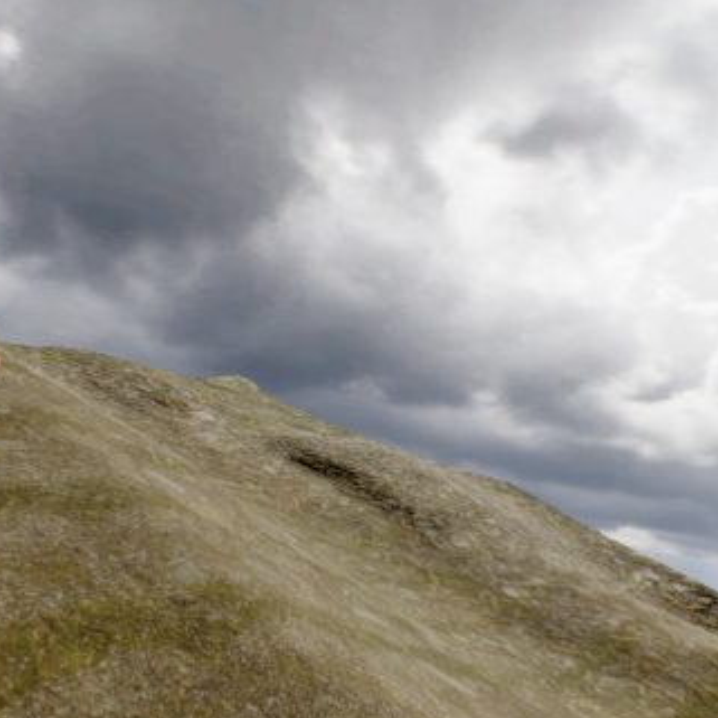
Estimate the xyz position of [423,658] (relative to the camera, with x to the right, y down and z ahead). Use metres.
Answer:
(1.24, 5.90, 13.62)

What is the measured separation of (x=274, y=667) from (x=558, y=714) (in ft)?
34.6

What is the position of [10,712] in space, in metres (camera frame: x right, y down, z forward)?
(-3.33, 3.39, 6.44)

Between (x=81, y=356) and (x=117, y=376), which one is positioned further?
(x=81, y=356)

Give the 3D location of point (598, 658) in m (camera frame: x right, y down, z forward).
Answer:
(7.42, 9.47, 22.09)

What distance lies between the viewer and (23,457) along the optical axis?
11.5m

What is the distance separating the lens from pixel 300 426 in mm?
57861

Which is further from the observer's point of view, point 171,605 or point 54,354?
point 54,354

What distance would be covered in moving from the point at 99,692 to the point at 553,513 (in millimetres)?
48023

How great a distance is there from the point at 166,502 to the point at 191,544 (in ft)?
5.69

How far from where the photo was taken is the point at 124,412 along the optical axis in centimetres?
3340

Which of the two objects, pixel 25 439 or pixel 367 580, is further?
pixel 367 580

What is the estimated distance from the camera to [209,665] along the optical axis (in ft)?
26.6

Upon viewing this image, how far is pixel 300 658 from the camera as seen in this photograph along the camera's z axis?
28.9 ft

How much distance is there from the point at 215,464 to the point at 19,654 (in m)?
24.0

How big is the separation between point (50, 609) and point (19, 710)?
1.67 m

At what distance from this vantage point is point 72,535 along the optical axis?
32.2 ft

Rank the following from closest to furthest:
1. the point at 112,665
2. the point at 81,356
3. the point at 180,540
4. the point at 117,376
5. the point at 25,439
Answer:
the point at 112,665 < the point at 180,540 < the point at 25,439 < the point at 117,376 < the point at 81,356

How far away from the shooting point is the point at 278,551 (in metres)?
14.3

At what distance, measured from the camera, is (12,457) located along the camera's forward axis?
37.1 feet

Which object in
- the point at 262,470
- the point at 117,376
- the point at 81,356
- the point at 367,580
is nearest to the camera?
the point at 367,580

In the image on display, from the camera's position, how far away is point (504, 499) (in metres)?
48.7

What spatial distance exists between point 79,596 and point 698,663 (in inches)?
837
